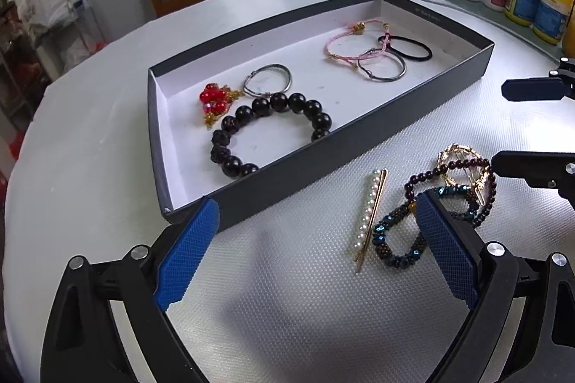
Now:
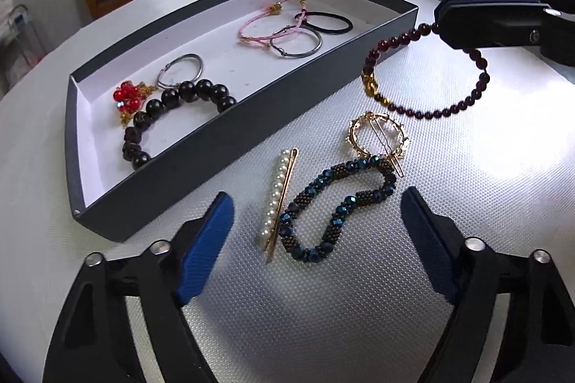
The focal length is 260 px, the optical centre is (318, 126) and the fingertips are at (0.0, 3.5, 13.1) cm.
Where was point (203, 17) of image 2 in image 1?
[287, 29]
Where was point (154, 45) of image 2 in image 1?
[238, 51]
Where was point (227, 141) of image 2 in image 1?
[329, 158]
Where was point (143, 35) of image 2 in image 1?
[227, 40]
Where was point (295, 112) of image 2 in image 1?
[386, 135]
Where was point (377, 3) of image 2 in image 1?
[456, 35]
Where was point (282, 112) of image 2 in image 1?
[378, 135]
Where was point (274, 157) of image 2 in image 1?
[365, 176]
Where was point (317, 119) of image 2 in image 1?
[406, 144]
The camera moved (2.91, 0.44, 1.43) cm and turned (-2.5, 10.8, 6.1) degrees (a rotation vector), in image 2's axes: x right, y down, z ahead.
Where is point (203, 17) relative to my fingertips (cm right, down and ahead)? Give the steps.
Match in image 1: (287, 29)
Lens distortion: too large to triangulate
Depth by eye ≈ 23.6 cm
Right of the camera ≈ -12.1 cm
Down from the camera ≈ -11.5 cm
Offset = (right, down, depth) - fingertips = (-12.1, -11.5, 23.6) - (0.0, 3.5, 13.1) = (-12.1, -15.0, 10.5) cm
Between the fingers? no
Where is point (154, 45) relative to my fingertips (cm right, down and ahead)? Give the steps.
Match in image 1: (238, 51)
Lens distortion: too large to triangulate
Depth by eye ≈ 21.2 cm
Right of the camera ≈ -16.3 cm
Down from the camera ≈ -8.1 cm
Offset = (right, down, depth) - fingertips = (-16.3, -8.1, 21.2) - (0.0, 3.5, 13.1) = (-16.3, -11.6, 8.1) cm
Between the fingers? no
